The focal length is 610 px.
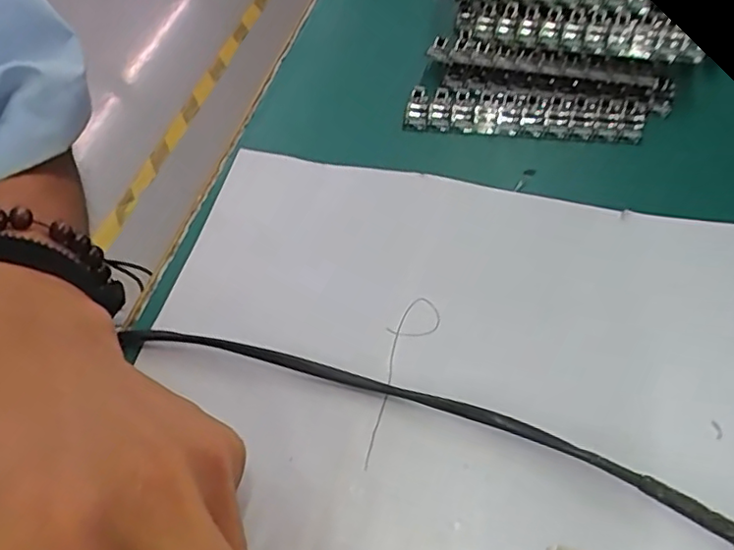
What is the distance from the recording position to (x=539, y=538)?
0.19 meters

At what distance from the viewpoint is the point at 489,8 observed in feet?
1.06

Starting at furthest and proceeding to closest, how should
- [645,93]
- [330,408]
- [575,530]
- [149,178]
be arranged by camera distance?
[149,178], [645,93], [330,408], [575,530]

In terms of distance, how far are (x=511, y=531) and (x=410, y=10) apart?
440mm

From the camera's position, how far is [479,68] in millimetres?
306

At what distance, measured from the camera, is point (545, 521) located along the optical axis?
0.19 meters

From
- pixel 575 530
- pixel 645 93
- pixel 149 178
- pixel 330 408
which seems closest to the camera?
pixel 575 530

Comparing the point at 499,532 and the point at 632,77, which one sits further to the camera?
the point at 632,77

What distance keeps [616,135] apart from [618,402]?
5.44 inches

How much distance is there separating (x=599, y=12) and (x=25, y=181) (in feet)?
0.97

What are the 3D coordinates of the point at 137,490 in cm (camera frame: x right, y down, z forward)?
(-5.4, 5.1, 14.4)

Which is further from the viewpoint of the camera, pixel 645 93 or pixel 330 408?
pixel 645 93

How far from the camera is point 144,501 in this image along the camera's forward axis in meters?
0.14

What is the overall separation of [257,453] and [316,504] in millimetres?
27

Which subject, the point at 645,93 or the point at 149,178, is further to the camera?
the point at 149,178

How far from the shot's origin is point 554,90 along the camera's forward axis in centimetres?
29.8

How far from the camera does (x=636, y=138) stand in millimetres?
286

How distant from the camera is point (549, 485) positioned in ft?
0.64

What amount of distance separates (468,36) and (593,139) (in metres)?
0.09

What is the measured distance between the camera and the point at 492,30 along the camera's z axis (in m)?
0.32

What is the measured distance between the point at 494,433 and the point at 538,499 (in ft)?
0.08

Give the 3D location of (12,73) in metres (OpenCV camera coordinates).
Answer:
(-0.170, -0.097, 0.293)

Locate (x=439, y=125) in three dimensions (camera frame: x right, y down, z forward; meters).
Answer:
(0.035, -0.072, 0.294)
